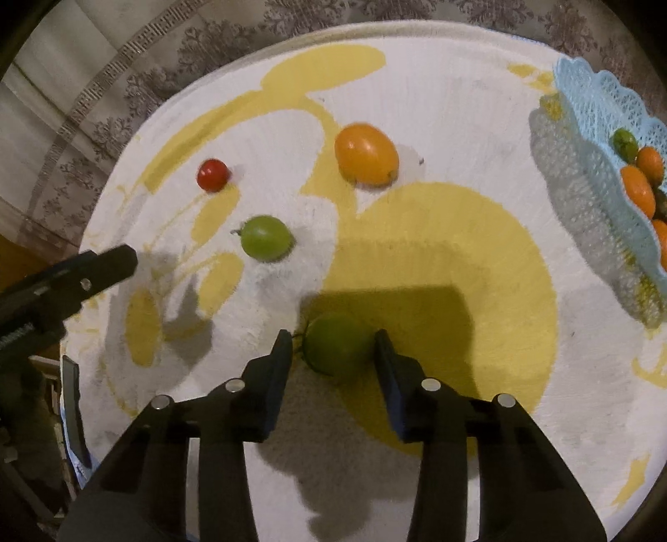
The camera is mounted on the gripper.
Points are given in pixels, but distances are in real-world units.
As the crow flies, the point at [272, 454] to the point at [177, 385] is 3.5 inches.
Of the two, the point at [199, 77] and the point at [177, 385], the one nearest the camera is the point at [177, 385].
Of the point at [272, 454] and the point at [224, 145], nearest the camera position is the point at [272, 454].
